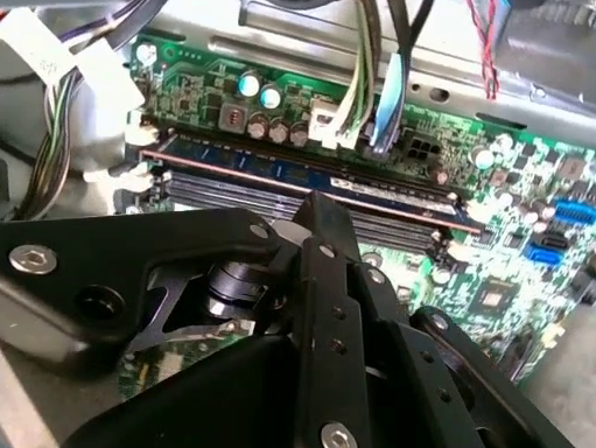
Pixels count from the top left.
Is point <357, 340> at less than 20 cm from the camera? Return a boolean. True
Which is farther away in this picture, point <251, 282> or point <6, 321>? point <251, 282>
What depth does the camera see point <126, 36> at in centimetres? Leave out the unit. 16.1
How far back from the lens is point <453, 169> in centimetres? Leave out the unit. 21.4
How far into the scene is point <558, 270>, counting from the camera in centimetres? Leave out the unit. 24.0
